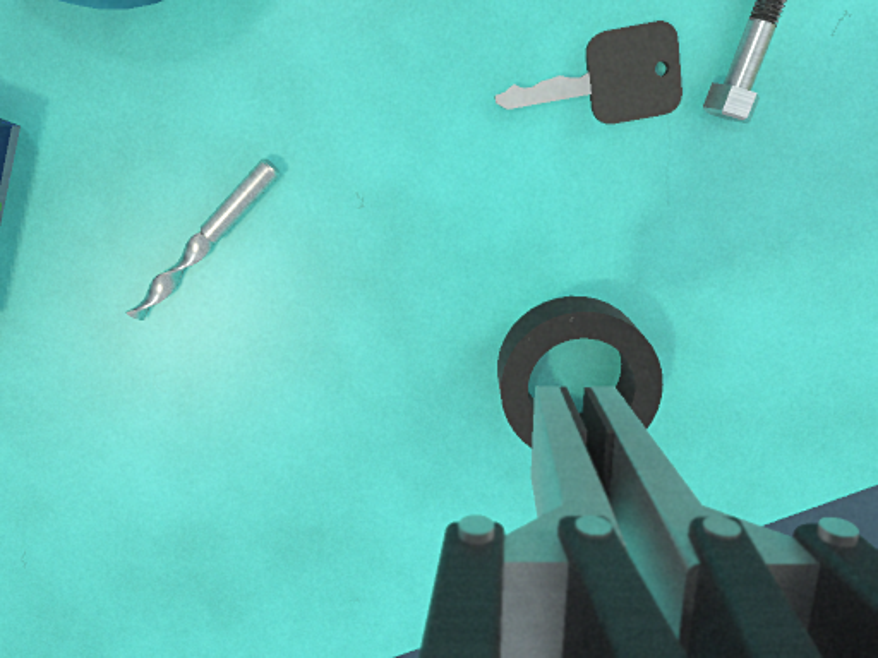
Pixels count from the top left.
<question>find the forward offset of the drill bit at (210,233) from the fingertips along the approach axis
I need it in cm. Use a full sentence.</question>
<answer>To be level with the drill bit at (210,233), the gripper must still advance 7.6cm.</answer>
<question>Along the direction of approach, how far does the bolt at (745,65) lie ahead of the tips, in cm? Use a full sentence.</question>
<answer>The fingertips would draw even with the bolt at (745,65) after a forward move of 7.0cm.</answer>
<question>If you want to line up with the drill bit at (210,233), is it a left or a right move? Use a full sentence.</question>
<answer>To line up with the drill bit at (210,233), the gripper must shift left.</answer>
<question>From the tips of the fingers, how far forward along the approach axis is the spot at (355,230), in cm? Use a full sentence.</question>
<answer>Moving straight along its axis, the tool tip reaches the level of the spot at (355,230) after 8.2cm.</answer>
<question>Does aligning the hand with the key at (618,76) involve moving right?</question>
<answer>Yes</answer>
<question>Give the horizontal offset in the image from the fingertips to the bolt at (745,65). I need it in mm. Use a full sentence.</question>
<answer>Seen from the wrist camera, the bolt at (745,65) is offset from the fingertips by 55mm right.</answer>
